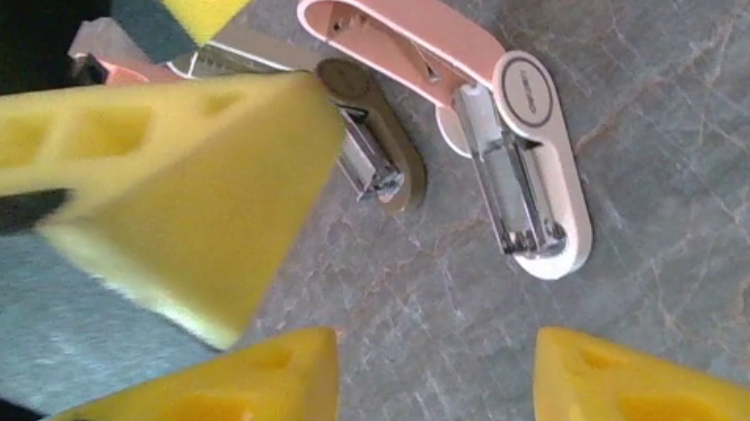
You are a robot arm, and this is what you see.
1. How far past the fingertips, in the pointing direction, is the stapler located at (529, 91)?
9.4 centimetres
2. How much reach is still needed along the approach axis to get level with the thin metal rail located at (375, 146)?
13.7 centimetres
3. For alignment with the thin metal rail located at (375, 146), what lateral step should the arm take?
left: 2.3 centimetres
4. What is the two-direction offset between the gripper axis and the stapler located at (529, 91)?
right: 2.6 centimetres / up: 0.4 centimetres
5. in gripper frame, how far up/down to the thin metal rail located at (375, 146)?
down: 3.7 centimetres
